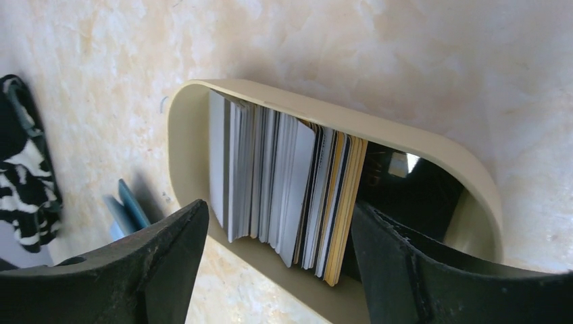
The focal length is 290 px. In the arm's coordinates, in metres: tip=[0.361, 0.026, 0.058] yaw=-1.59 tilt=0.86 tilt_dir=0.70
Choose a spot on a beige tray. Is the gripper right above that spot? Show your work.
Beige tray: pixel (474, 229)
Going straight down, the gripper lands at: (288, 199)
Offset right in the picture ≈ 0.083 m
Offset up in the picture ≈ 0.004 m
Picture right, in the arm's axes = (cos(yaw), sin(yaw)) = (cos(-1.59), sin(-1.59)) = (-0.019, -1.000)
Picture up, in the arm's axes = (-sin(yaw), cos(yaw)) = (1.000, -0.019)
Move = offset right · picture right + offset up · picture up = 0.083 · (-0.019, -1.000) + 0.004 · (1.000, -0.019) = (0.002, -0.083) m
Target = tip + move = (0.361, 0.026) + (0.002, -0.083) = (0.363, -0.057) m
Distance to move = √(0.002² + (-0.083)²) = 0.083 m
Lined up (within 0.02 m)? 0.083 ≥ 0.02, so no
